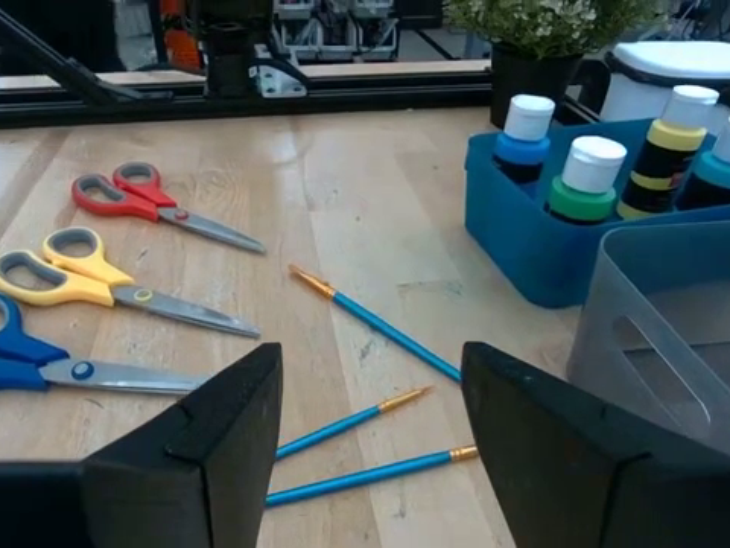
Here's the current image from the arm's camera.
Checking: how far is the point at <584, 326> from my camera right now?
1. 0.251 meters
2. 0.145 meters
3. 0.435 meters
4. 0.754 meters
1
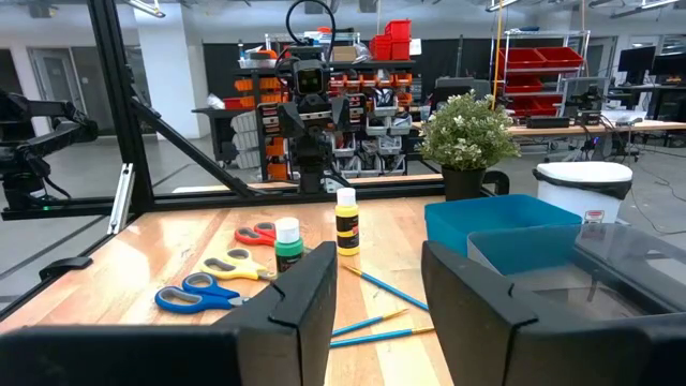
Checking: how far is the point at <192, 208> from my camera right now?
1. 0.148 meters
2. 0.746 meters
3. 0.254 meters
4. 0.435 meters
2
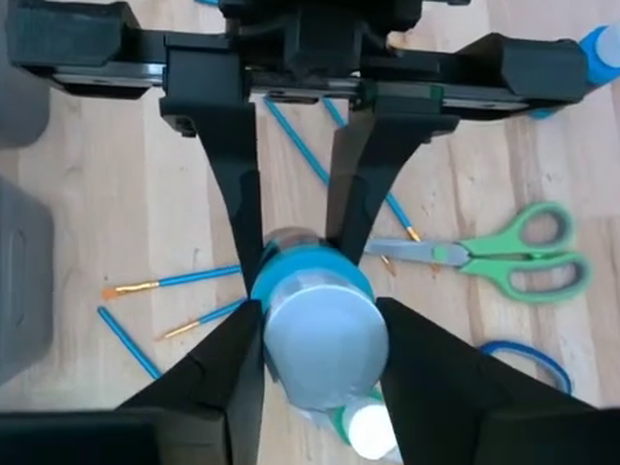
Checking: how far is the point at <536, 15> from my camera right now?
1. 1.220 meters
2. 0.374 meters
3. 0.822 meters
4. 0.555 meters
2
